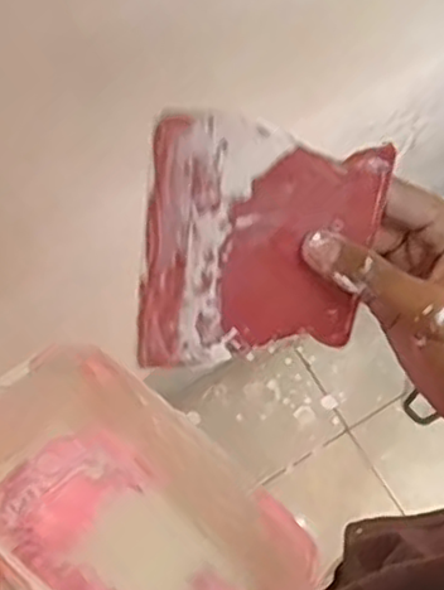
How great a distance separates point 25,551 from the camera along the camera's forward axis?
434 millimetres

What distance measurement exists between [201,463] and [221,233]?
0.450ft

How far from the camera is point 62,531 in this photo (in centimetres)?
44.5

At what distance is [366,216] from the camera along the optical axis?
36.0 centimetres

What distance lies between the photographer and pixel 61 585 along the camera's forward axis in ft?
1.404

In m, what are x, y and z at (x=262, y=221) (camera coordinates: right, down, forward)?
(0.018, -0.032, 0.350)

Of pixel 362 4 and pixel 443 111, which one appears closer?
pixel 362 4

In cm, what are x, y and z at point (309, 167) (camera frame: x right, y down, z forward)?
(3.7, -5.4, 33.9)

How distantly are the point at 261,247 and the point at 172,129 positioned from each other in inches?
2.72

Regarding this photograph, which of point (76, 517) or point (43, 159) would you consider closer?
point (76, 517)

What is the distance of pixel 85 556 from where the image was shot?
1.439 feet

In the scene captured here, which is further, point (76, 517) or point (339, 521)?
point (339, 521)

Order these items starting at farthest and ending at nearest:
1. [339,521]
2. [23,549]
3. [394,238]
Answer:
[339,521] → [23,549] → [394,238]

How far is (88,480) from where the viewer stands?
0.466 meters

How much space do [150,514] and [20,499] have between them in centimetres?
7.3

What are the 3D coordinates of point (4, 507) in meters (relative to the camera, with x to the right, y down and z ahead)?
(-0.120, 0.118, 0.447)

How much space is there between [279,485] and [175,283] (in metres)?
1.213

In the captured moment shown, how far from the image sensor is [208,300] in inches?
14.39

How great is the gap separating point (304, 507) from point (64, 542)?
1.112 metres

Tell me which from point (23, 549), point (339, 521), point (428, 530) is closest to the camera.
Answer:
point (23, 549)

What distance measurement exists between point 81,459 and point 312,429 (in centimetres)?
111.7

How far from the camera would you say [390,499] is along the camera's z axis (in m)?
1.493

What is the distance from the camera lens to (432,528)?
0.542m
